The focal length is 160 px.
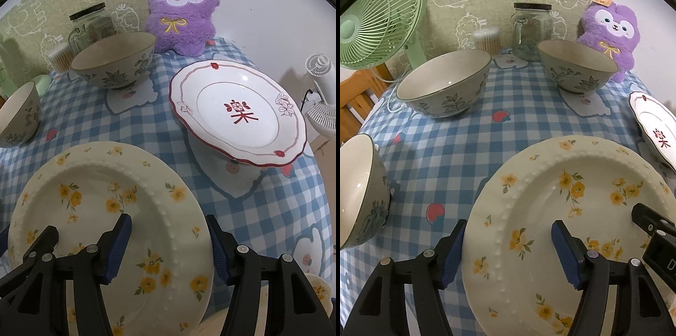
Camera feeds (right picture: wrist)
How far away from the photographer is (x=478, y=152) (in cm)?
17.6

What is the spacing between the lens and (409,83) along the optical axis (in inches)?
6.56

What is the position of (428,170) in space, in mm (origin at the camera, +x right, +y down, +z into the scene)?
(-93, 1, 170)

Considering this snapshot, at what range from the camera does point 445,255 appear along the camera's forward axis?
71mm

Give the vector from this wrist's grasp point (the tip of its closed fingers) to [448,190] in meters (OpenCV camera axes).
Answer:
(-0.064, -0.022, 0.028)

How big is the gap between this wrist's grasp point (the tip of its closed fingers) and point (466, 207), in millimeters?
46

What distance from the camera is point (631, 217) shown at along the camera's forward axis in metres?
0.11

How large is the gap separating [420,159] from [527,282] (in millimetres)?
177

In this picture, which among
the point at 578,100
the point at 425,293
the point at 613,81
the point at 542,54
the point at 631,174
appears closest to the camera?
the point at 425,293

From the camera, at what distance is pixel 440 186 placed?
0.521 feet

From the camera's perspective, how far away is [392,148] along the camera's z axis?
192 mm

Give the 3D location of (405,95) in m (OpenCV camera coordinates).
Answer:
(-0.128, -0.095, 0.155)

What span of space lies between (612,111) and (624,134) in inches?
1.79

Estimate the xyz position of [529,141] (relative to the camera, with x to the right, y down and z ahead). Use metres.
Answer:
(0.025, -0.030, 0.179)

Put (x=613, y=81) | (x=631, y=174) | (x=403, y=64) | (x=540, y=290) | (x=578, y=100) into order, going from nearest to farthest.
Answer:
(x=540, y=290) → (x=631, y=174) → (x=578, y=100) → (x=613, y=81) → (x=403, y=64)

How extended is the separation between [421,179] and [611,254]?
0.688 ft

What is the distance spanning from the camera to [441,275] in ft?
0.19

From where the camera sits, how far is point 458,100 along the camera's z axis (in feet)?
0.51

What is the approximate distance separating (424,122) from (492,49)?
21.6cm

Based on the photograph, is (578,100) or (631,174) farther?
(578,100)

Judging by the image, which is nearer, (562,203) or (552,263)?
(552,263)

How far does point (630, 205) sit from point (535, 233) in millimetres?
100

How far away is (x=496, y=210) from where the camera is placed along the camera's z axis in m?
0.11

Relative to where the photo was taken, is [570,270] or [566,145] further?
[566,145]

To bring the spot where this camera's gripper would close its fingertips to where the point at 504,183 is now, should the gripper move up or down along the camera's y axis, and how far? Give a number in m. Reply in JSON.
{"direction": "up", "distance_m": 0.033}

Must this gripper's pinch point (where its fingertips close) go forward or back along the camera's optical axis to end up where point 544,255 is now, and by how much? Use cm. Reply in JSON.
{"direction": "back", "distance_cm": 2.2}
